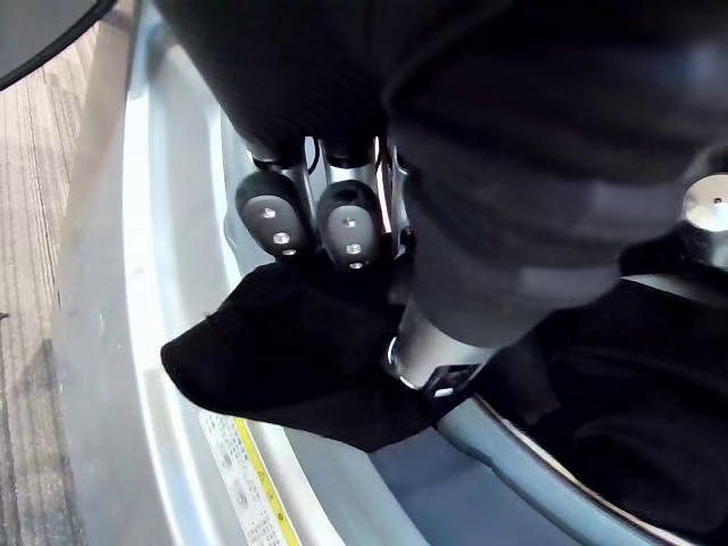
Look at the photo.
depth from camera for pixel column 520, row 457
About 84 mm
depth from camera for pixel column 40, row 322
About 313 mm
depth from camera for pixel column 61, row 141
About 461 mm
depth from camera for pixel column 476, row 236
About 47 mm
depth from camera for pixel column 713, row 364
About 69 mm
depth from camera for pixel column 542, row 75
About 34 mm
